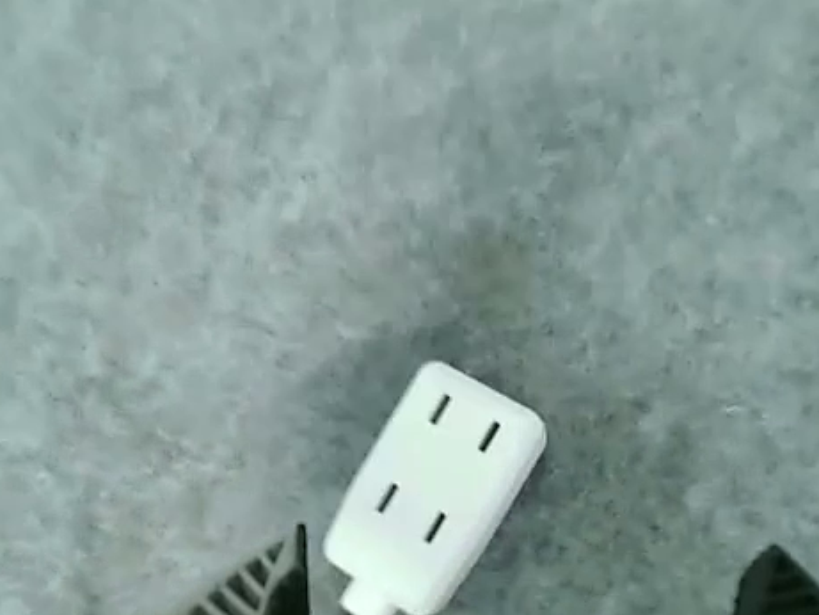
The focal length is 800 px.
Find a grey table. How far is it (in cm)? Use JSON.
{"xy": [38, 198], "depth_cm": 23.3}
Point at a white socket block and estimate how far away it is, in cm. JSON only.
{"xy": [434, 489], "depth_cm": 16.7}
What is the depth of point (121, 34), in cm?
23.7
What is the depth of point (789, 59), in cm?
18.6
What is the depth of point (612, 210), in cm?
19.0
